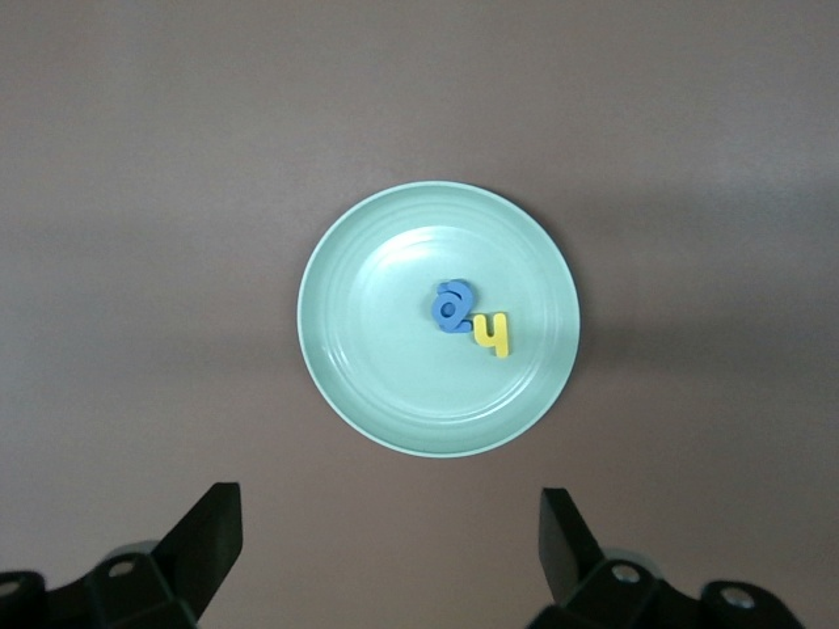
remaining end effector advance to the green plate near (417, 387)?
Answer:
approx. 22.4cm
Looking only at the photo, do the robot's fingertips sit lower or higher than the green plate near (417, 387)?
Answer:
lower
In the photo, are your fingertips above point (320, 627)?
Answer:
yes
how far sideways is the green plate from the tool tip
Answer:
0.5cm to the right
